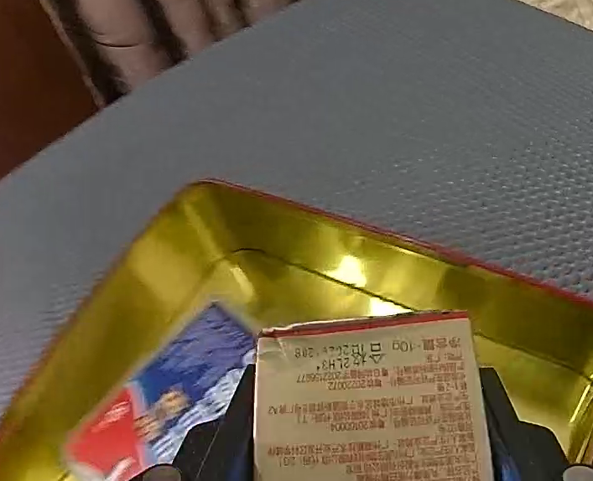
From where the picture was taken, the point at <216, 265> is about 8.8 inches away.
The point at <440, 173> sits 9.4 inches from the camera.
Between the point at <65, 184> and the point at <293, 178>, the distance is 6.9 inches.
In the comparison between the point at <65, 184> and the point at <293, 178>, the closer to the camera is the point at <293, 178>.
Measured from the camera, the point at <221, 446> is 3.4 inches away.
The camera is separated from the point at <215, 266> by 8.8 inches.
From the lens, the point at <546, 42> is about 11.3 inches away.
